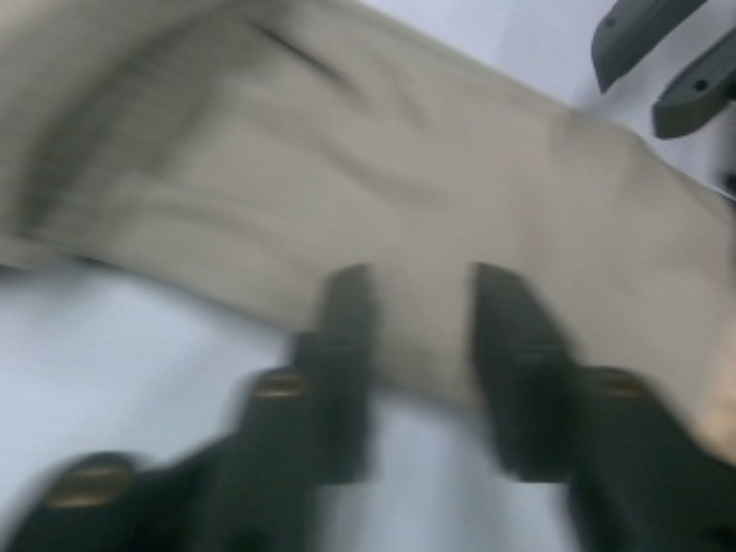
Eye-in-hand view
> How much extra depth does the spot at pixel (424, 162) have over the spot at pixel (318, 355) in millimetres? Return JSON.
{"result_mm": 87}
> How far off is the spot at pixel (727, 412) from whoever took this picture in millimetres? Return JSON.
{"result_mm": 230}
> How far is the spot at pixel (228, 35) from where the picture was taken in millimetres? Return JSON.
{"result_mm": 155}
> I'd like to know the distance between the spot at pixel (194, 258) and the spot at pixel (488, 134). [millimetres] Return JSON.
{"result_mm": 108}
> Which has more distance from the camera: the spot at pixel (152, 295) or the spot at pixel (488, 134)? Return JSON.
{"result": "spot at pixel (488, 134)"}
> I want to know how far the spot at pixel (194, 258) is from the camera. [millimetres] Return JSON.
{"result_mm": 130}
